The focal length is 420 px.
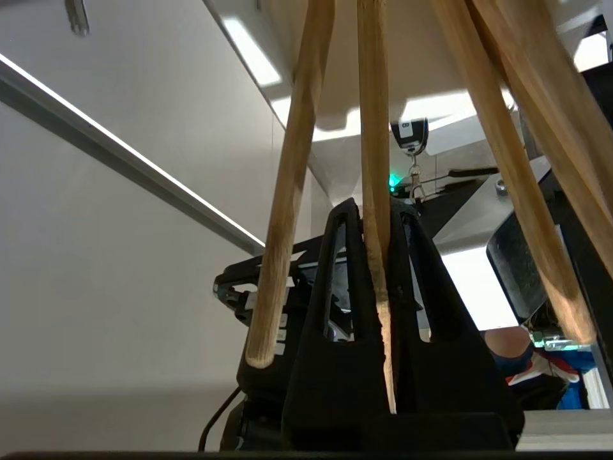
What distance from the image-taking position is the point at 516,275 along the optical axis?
0.310 m

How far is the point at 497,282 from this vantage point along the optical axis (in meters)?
0.309

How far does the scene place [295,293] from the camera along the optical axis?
0.370 m

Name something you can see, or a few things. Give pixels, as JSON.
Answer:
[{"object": "wooden chopstick", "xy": [373, 128]}]

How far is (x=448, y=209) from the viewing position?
29.6cm
